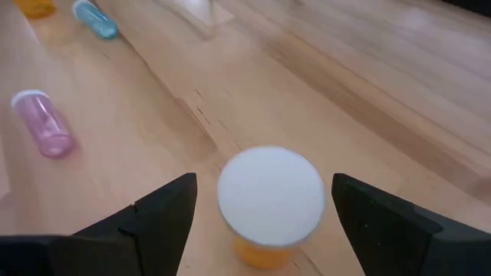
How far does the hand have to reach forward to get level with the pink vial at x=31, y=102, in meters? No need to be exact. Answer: 0.10 m
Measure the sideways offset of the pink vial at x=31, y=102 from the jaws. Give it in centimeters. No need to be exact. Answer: left: 19 cm
